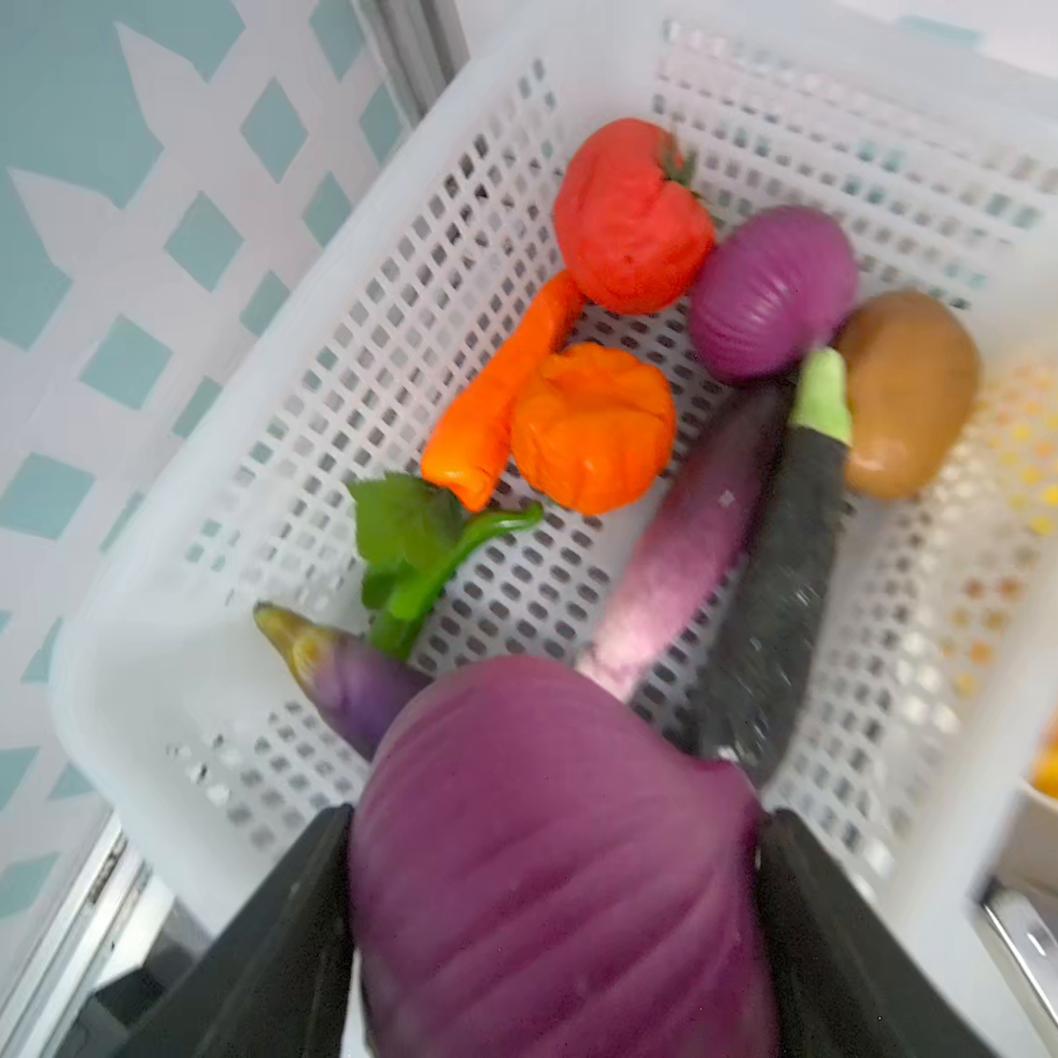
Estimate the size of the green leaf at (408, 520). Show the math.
True span ≈ 4.3 cm
Endpoints: (402, 473), (416, 568)
Apparent span = √((416 − 402)² + (568 − 473)²) = 96 px
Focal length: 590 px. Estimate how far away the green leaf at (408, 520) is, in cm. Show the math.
Distance = focal length × true span / apparent span = 590 × 4.3 / 96 = 26.4 cm
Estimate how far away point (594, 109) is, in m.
0.27
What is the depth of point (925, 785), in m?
0.16
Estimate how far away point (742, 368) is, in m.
0.25
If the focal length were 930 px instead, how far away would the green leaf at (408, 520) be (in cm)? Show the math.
Distance = focal length × true span / apparent span = 930 × 4.3 / 96 = 41.7 cm
